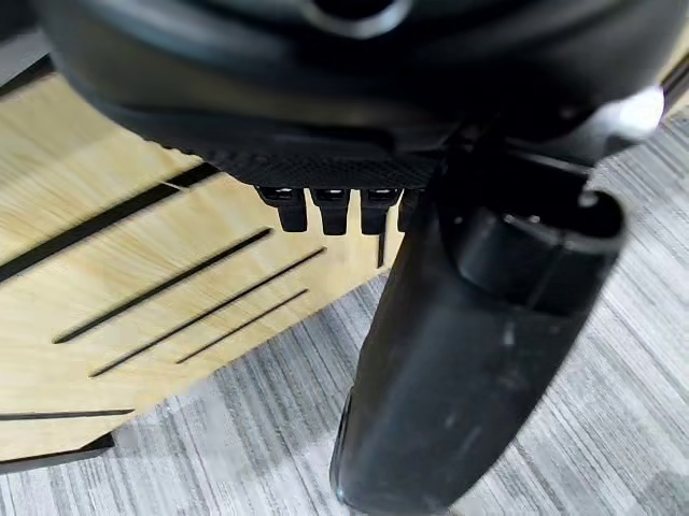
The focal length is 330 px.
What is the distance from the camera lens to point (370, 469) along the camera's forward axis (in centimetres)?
7.2

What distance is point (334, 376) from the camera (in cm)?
61.7

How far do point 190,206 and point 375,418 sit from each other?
8.17 inches

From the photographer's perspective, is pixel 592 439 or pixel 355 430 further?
pixel 592 439

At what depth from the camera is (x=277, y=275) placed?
39.5 cm

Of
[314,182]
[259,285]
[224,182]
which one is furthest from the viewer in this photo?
[259,285]

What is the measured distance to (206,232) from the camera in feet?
0.819

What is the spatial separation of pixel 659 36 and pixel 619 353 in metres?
0.697

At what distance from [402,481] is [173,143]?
83 millimetres

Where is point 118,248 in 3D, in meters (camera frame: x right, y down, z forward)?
(-0.161, -0.014, 0.217)

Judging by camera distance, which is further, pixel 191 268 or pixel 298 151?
pixel 191 268

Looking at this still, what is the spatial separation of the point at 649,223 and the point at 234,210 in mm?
777

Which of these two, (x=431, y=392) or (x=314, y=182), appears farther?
(x=314, y=182)

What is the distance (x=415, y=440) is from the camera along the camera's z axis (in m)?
0.063

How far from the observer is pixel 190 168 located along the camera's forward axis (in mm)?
193

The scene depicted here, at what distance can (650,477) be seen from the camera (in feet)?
1.648

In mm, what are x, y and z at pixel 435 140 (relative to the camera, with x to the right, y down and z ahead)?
(13, -22, 55)

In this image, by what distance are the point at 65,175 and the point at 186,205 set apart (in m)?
0.066

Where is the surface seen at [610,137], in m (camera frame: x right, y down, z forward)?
(0.037, -0.020, 0.049)

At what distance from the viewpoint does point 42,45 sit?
0.329 feet

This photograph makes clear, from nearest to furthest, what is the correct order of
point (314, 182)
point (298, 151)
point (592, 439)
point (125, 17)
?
1. point (125, 17)
2. point (298, 151)
3. point (314, 182)
4. point (592, 439)

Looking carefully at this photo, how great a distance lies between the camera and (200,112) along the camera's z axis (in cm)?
5.1

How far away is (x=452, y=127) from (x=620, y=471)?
2.284ft
